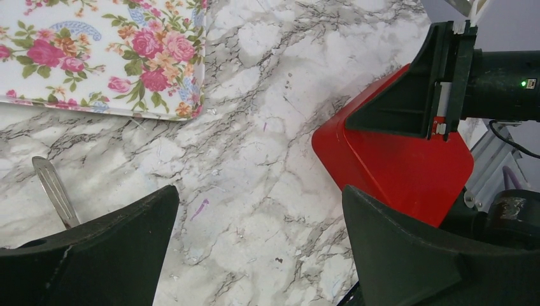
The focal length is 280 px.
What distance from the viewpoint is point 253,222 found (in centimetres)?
30.7

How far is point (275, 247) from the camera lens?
31.3cm

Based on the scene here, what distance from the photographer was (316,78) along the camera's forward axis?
38.4 centimetres

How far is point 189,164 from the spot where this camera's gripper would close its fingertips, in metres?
0.160

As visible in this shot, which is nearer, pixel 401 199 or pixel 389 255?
pixel 389 255

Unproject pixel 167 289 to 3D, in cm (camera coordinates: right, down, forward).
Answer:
(-10.0, 12.5, 25.8)

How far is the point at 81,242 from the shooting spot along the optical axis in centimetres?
7.4

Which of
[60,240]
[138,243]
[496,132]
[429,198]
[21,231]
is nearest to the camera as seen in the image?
[60,240]

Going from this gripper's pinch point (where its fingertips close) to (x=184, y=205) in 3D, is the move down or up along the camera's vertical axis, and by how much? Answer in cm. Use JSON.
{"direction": "down", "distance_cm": 3.1}

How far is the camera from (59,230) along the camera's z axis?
0.231 metres

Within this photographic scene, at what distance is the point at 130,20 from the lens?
0.284 metres

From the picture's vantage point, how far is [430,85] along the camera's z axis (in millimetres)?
241

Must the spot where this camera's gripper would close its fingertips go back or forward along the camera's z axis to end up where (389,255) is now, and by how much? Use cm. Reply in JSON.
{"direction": "back", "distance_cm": 5.8}

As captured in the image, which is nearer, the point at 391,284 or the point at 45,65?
the point at 391,284

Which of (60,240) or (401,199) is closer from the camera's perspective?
(60,240)

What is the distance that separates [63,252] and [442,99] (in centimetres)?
26.4

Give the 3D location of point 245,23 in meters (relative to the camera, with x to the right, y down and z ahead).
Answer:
(-0.034, -0.168, 0.349)

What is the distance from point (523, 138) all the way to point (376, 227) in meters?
0.662

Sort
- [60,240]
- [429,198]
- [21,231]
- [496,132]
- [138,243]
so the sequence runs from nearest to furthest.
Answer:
[60,240]
[138,243]
[21,231]
[429,198]
[496,132]

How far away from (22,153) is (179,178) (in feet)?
0.421

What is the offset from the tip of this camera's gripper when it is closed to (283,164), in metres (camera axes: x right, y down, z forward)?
(0.020, -0.008, 0.187)

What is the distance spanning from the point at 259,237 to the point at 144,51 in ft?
0.764

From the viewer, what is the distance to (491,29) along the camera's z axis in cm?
50.8

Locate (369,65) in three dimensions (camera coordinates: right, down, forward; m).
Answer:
(0.153, -0.143, 0.436)

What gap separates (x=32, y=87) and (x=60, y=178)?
0.082 meters

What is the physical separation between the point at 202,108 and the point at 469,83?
0.833 feet

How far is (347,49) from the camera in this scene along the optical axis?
1.382ft
